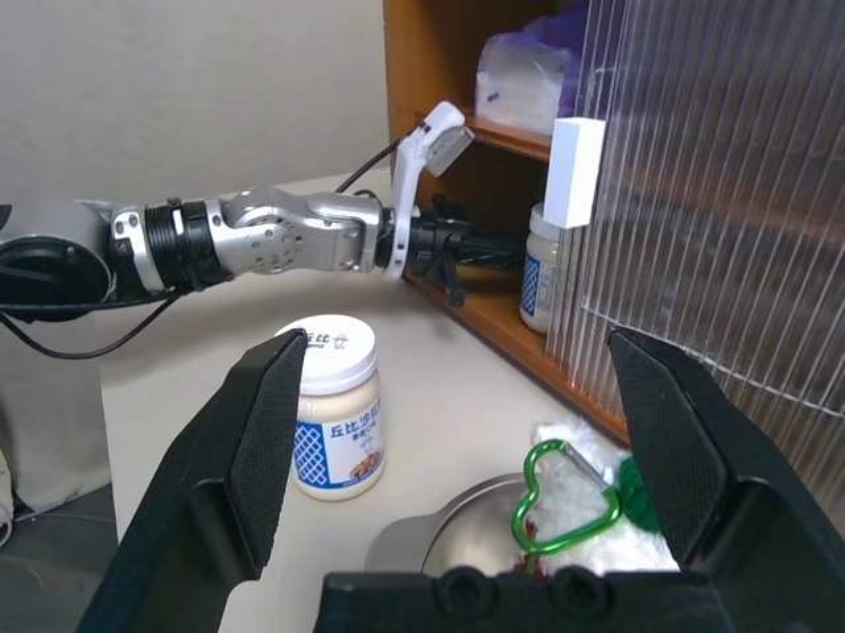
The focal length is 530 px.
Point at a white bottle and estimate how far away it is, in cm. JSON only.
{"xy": [338, 442], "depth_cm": 27.4}
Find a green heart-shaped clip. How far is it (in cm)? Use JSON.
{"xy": [588, 530], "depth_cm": 19.2}
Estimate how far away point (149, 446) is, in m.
0.325
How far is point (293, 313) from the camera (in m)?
0.463
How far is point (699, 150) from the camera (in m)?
0.237
